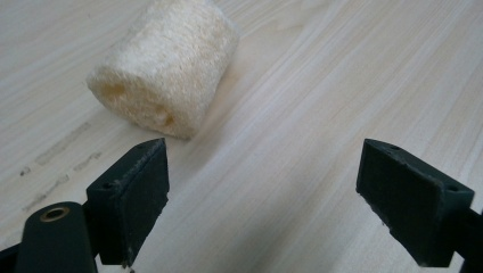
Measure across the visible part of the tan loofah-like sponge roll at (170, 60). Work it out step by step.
Actual size ≈ 5.5 cm
Edges: (124, 37), (217, 83)
Apparent size = √((217 − 124)² + (83 − 37)²) = 104 px
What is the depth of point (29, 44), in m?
0.215
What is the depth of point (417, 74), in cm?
18.8
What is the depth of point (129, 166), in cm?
7.3
